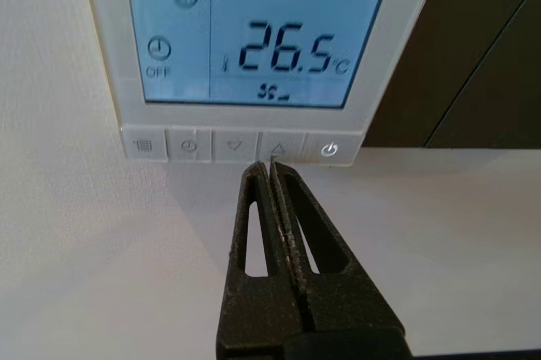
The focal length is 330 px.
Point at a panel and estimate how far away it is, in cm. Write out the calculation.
Pixel: (111, 77)
Edges: (109, 83), (388, 83)
Apparent span = 388 − 109 = 279 px
Real span ≈ 8.4 cm
Depth = focal length × real span ÷ apparent span = 330 × 8.4 ÷ 279 = 9.9 cm
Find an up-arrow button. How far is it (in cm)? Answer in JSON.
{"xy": [281, 149], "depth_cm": 11.6}
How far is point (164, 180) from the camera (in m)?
0.156
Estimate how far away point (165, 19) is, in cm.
8.7
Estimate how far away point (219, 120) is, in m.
0.107
